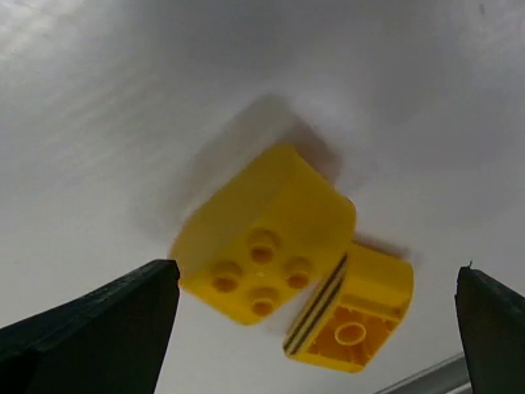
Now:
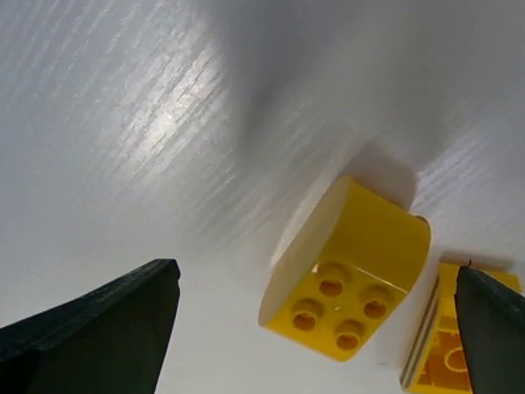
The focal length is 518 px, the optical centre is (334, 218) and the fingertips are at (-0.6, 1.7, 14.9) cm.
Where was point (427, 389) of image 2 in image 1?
[313, 358]
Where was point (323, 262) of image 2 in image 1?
[257, 228]
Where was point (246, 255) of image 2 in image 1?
[154, 206]
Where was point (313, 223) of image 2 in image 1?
[241, 187]
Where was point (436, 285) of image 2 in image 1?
[342, 263]
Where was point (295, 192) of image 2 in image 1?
[224, 152]
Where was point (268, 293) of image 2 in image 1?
[179, 247]
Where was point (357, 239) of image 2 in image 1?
[293, 211]
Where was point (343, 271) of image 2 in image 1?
[274, 240]
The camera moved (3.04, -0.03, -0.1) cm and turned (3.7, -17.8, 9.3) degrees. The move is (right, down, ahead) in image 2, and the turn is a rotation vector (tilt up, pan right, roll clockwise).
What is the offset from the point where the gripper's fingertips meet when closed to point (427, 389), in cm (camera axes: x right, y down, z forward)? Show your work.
In image 1: (313, 358)
Lens distortion: small
Corrected for the turn = (313, 358) rotated by (-3.7, 17.8, -9.3) degrees = (506, 390)
Shift in x = 506 - 427 = 79 px
Pixels from centre = 506 - 334 = 172 px
Depth = (focal length × move right - pixels from centre × move ahead) / shift = (518 × 3.04 - 172 × (-0.1)) / 79 = (1574.72 - (-17.2)) / 79 = 1591.92 / 79 = 20.2 cm
Right of the camera = (x - centre x) × depth / focal length = (427 - 334) × 20.2 / 518 = 3.6 cm
Down from the camera = (y - centre y) × depth / focal length = (389 - 218) × 20.2 / 518 = 6.7 cm
Offset = (right, down, depth) - fingertips = (3.6, 6.7, 20.2) - (-0.6, 1.7, 14.9) = (4.2, 5.0, 5.3) cm
Between the fingers? no
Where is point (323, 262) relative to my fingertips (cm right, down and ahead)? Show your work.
In image 1: (257, 228)
Lens distortion: small
Corrected for the turn = (257, 228) rotated by (-3.7, 17.8, -9.3) degrees = (424, 261)
Shift in x = 424 - 323 = 101 px
Pixels from centre = 424 - 334 = 90 px
Depth = (focal length × move right - pixels from centre × move ahead) / shift = (518 × 3.04 - 90 × (-0.1)) / 101 = (1574.72 - (-9)) / 101 = 1583.72 / 101 = 15.7 cm
Right of the camera = (x - centre x) × depth / focal length = (323 - 334) × 15.7 / 518 = -0.3 cm
Down from the camera = (y - centre y) × depth / focal length = (262 - 218) × 15.7 / 518 = 1.3 cm
Offset = (right, down, depth) - fingertips = (-0.3, 1.3, 15.7) - (-0.6, 1.7, 14.9) = (0.3, -0.4, 0.8) cm
Between the fingers? maybe
